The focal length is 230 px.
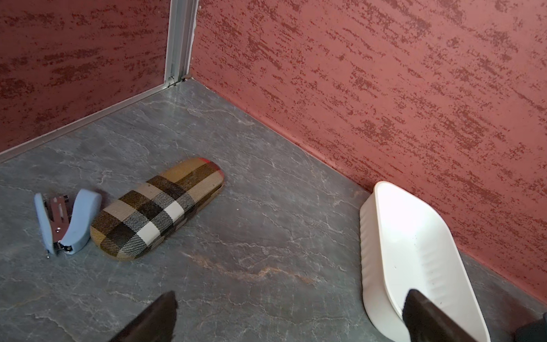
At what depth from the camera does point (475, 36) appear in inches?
12.68

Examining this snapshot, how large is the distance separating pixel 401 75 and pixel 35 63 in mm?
519

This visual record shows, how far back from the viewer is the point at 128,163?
1.070ft

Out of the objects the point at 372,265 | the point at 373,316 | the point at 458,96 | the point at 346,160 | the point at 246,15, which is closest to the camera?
the point at 373,316

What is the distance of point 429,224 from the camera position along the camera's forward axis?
429 mm

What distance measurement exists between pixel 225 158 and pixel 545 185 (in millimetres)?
577

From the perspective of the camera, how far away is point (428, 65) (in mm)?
363

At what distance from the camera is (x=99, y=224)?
23.5 centimetres

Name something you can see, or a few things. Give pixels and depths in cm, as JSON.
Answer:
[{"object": "blue stapler", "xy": [65, 220], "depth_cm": 23.5}, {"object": "plaid pouch", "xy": [157, 207], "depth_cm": 25.9}]

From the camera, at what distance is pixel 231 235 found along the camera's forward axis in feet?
1.030

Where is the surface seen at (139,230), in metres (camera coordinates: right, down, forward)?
(-0.132, 0.055, 0.240)

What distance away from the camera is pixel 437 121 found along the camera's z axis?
15.74 inches

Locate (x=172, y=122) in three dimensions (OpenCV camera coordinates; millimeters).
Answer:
(-170, -76, 408)

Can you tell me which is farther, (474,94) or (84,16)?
(474,94)

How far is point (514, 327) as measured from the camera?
0.400 meters

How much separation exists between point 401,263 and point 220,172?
1.115ft

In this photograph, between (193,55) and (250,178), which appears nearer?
(250,178)

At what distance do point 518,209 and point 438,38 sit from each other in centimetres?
36.2
